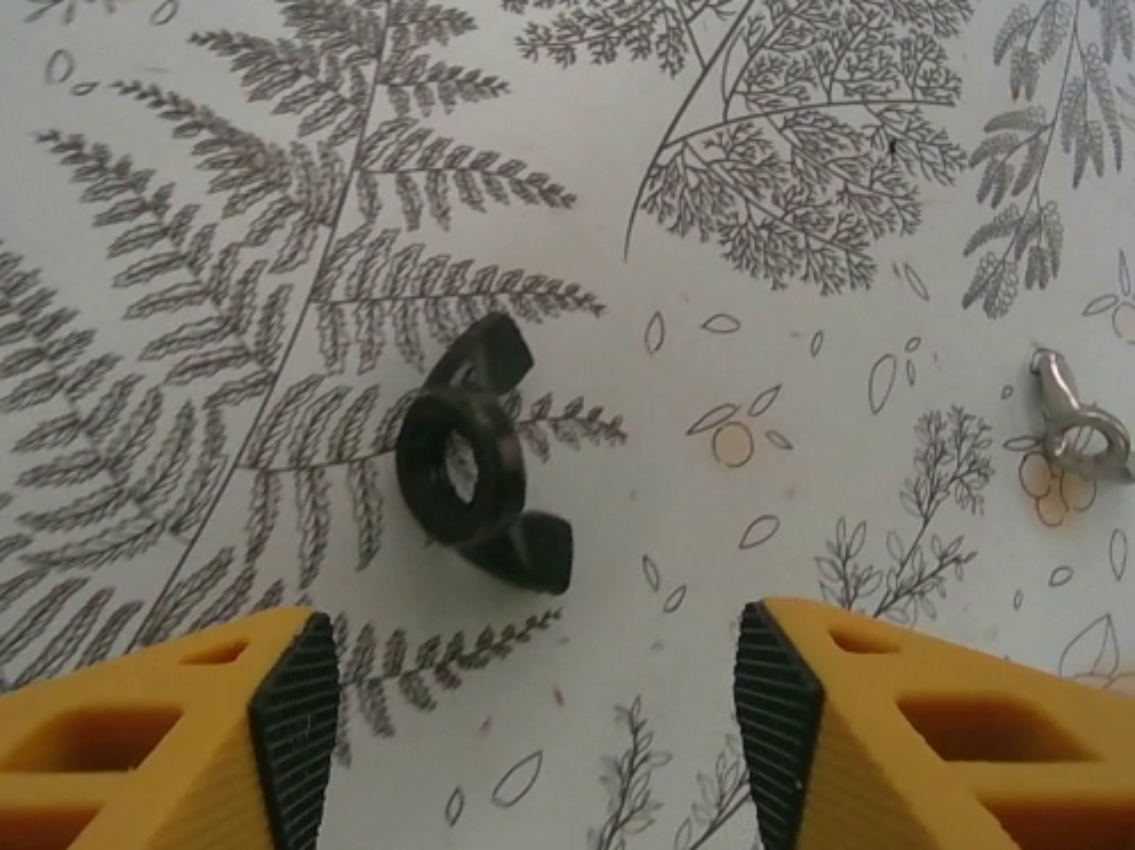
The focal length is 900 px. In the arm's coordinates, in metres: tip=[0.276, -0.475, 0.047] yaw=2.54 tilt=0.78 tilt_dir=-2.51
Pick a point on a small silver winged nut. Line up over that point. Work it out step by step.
Small silver winged nut: at (1076, 429)
Spot straight below the gripper: (463, 631)
Gap right in the picture ≈ 0.111 m
Gap up in the picture ≈ 0.030 m
Picture right, in the arm's axes = (cos(yaw), sin(yaw)) = (cos(2.54), sin(2.54)) = (-0.824, 0.566)
Picture up, in the arm's axes = (-sin(yaw), cos(yaw)) = (-0.566, -0.824)
Move = gap right * picture right + gap up * picture up = 0.111 * (-0.824, 0.566) + 0.030 * (-0.566, -0.824) = (-0.108, 0.038) m
Goal = tip + move = (0.276, -0.475) + (-0.108, 0.038) = (0.168, -0.437) m
Distance to move = sqrt((-0.108)^2 + 0.038^2) = 0.114 m
Already lined up (within 0.02 m)? 0.114 >= 0.02, so no
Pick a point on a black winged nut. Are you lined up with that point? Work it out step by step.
Black winged nut: at (479, 481)
Spot straight below the gripper: (463, 631)
Gap right in the picture ≈ -0.001 m
Gap up in the picture ≈ 0.019 m
Picture right, in the arm's axes = (cos(yaw), sin(yaw)) = (cos(2.54), sin(2.54)) = (-0.824, 0.566)
Picture up, in the arm's axes = (-sin(yaw), cos(yaw)) = (-0.566, -0.824)
Move = gap right * picture right + gap up * picture up = -0.001 * (-0.824, 0.566) + 0.019 * (-0.566, -0.824) = (-0.010, -0.016) m
Goal = tip + move = (0.276, -0.475) + (-0.010, -0.016) = (0.266, -0.491) m
Distance to move = sqrt((-0.010)^2 + (-0.016)^2) = 0.019 m
Lined up (within 0.02 m)? 0.019 < 0.02, so yes
